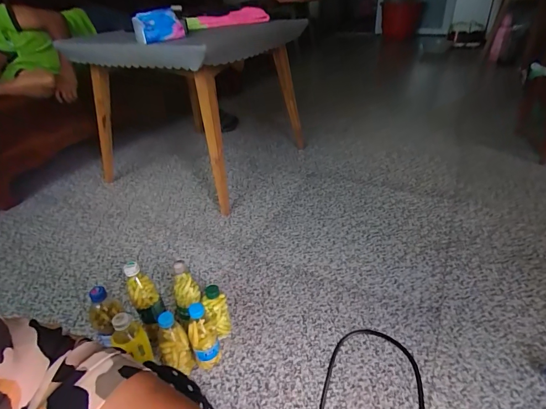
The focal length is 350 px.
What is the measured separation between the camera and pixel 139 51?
109.9 centimetres

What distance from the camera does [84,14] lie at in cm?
178.7

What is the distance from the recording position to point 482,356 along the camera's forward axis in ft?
2.636

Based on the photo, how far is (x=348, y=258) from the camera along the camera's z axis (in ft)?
3.604

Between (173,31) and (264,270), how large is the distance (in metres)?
0.814

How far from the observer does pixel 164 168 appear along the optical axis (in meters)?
1.815

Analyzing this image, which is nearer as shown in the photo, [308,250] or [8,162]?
[308,250]

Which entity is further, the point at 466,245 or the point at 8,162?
the point at 8,162

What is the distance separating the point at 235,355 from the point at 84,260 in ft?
2.136

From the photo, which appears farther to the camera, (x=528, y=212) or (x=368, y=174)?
(x=368, y=174)

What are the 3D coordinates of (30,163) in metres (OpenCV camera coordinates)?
(-1.061, -0.177, 1.531)

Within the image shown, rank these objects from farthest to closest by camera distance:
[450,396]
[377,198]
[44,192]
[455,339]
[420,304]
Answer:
[44,192] → [377,198] → [420,304] → [455,339] → [450,396]

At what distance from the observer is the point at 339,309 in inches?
36.68

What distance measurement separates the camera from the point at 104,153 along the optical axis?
1647mm

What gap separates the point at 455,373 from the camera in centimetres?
77.2

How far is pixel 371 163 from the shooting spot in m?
1.580

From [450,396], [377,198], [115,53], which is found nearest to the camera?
[450,396]

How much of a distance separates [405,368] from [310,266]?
383 millimetres

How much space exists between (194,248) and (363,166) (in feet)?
2.748

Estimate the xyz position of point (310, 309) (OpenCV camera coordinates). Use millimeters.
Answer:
(100, 280, 938)

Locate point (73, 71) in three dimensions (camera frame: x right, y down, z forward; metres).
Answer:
(-0.902, -0.602, 1.582)

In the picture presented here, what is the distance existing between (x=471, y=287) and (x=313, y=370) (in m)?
0.515

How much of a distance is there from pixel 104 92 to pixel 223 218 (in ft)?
2.541
